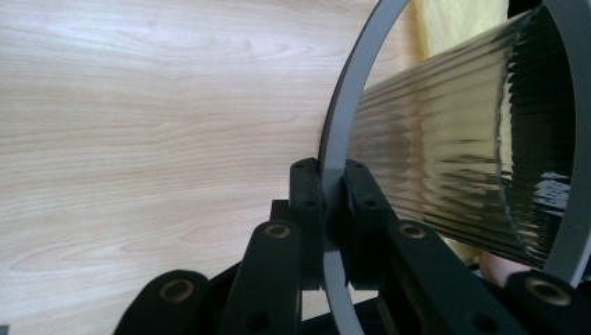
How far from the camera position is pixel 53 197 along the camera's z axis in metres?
0.29

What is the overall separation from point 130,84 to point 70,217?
148 millimetres

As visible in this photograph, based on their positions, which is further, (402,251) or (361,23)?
(361,23)

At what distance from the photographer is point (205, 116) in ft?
1.15

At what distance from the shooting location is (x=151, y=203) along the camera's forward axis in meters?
0.33

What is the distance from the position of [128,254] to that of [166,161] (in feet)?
0.35

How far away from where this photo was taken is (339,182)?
9.5 cm

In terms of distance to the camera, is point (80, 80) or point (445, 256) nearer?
point (445, 256)

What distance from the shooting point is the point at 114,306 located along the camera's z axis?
1.042 ft

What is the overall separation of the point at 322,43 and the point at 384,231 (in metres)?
0.38

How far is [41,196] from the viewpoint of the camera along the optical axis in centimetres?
29.1

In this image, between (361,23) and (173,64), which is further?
(361,23)

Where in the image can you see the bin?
[452,161]

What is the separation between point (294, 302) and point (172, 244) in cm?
32.5

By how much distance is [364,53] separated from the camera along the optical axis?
0.09m

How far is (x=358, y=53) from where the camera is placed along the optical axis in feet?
0.29

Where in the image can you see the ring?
[349,105]

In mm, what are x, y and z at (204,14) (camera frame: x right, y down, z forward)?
(-105, -178, 347)

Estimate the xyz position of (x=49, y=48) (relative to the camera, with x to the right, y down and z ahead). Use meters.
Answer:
(-0.238, -0.116, 0.290)
